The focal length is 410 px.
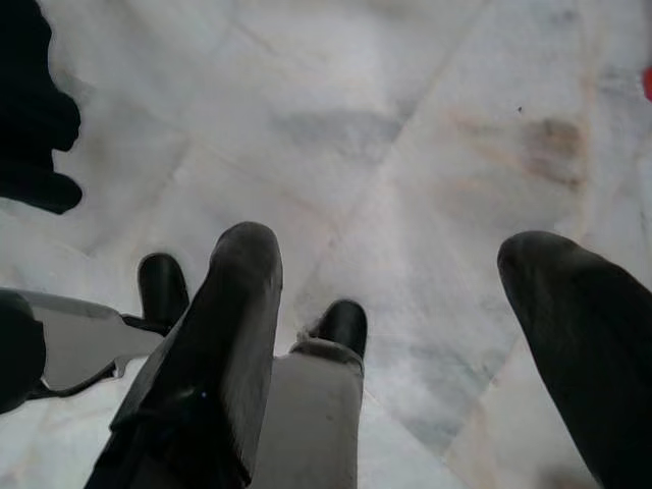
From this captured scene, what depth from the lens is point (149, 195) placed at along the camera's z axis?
634mm

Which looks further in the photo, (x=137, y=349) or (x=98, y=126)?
(x=98, y=126)

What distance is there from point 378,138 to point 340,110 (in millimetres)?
71

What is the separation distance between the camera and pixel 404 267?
0.611m

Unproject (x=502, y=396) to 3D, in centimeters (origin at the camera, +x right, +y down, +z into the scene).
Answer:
(26.2, 23.2, 61.2)

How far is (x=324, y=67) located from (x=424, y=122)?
17.2 centimetres

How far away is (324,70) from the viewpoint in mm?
613

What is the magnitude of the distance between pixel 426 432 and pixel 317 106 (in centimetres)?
52.0

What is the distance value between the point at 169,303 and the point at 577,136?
0.670 m

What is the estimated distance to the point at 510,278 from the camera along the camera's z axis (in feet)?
0.321

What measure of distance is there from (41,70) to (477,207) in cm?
68.8

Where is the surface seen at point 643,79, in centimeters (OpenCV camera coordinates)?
(46.2, -23.8, 59.8)

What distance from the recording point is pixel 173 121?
0.627 m

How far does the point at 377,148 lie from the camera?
62.2 cm

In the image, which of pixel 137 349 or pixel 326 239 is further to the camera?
pixel 326 239

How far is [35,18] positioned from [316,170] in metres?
0.483

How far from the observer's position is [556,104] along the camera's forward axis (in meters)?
0.617

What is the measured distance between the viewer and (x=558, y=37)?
606 millimetres

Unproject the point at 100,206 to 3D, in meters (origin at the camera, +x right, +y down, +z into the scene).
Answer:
(-0.355, -0.056, 0.634)

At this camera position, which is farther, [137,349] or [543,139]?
[543,139]

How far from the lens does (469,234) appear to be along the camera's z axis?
0.613 metres
